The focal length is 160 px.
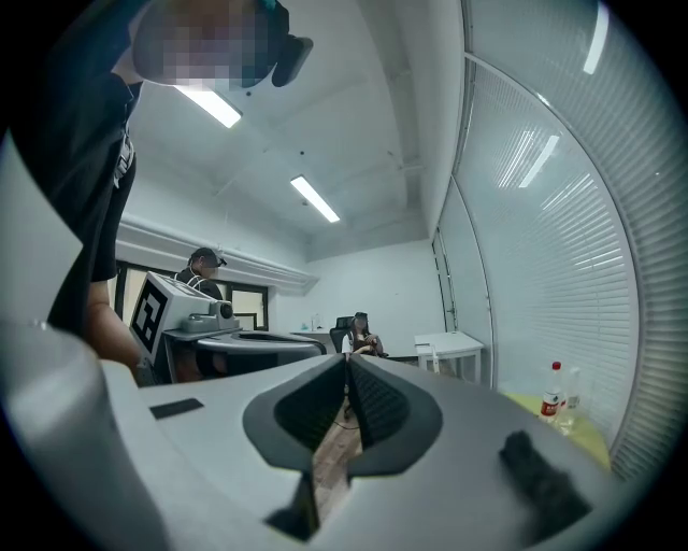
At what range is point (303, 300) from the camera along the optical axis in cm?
410.6

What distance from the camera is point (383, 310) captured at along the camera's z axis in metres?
3.400

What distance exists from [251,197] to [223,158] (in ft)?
3.243

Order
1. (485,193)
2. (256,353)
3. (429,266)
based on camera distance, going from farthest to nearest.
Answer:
(429,266), (485,193), (256,353)

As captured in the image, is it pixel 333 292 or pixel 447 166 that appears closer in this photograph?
pixel 447 166

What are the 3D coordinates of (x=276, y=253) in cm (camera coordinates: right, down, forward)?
(-151.7, -43.5, 331.9)

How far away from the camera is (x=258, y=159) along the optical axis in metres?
1.840

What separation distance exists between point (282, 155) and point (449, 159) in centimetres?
206.3

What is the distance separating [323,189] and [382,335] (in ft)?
10.572

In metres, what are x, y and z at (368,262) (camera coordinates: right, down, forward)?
(0.489, -0.264, 3.676)

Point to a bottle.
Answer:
[552,390]

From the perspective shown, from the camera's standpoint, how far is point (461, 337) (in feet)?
5.116

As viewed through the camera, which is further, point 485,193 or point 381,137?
point 381,137

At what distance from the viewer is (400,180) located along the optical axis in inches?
108.24

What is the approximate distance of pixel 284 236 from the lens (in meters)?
3.567

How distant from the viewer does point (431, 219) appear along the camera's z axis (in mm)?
2658

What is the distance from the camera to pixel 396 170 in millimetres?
2222

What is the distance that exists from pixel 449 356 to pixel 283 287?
3341 millimetres
